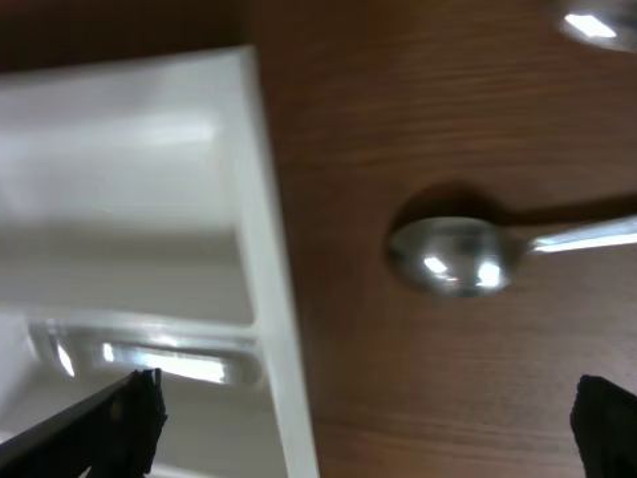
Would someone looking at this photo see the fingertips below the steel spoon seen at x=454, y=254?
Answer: Yes.
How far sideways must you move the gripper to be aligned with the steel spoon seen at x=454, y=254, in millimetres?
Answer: Roughly 43 millimetres to the right for the steel spoon seen at x=454, y=254.
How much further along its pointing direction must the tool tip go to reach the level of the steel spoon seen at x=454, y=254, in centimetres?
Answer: 11.3 centimetres ahead.
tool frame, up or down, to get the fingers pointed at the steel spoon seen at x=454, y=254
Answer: In gripper coordinates, pointing straight at the steel spoon seen at x=454, y=254 requires the gripper to move down.
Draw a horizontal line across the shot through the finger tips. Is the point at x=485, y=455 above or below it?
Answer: The point at x=485, y=455 appears below the finger tips in the shot.
